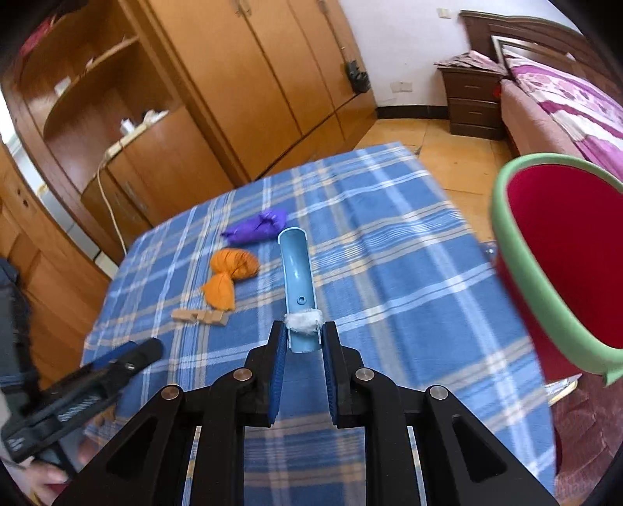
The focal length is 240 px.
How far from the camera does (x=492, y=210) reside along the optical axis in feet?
0.499

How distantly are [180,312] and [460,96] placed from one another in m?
1.813

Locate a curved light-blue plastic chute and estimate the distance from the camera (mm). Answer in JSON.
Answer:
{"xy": [298, 280], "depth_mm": 146}

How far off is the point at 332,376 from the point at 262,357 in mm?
29

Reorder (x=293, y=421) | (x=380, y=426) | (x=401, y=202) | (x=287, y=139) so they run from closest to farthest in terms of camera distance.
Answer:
(x=380, y=426)
(x=293, y=421)
(x=401, y=202)
(x=287, y=139)

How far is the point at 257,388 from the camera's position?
7.5 centimetres

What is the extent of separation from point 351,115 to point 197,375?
5.577 feet

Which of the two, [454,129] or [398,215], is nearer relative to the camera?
[398,215]

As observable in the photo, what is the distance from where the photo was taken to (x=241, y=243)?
275 mm

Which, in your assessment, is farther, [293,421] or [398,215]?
[398,215]

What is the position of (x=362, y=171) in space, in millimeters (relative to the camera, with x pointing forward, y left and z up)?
(290, -73, 123)

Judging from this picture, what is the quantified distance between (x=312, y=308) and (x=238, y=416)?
0.086 metres

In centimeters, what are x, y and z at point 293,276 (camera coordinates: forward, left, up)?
(14.8, 0.8, -0.6)

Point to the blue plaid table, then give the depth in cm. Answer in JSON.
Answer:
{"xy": [389, 273], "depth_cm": 18.1}

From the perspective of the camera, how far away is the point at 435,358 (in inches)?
5.02

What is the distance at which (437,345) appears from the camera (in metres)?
0.132

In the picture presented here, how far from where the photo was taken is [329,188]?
11.25 inches

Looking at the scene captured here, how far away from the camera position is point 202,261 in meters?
0.284

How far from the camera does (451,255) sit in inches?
6.62
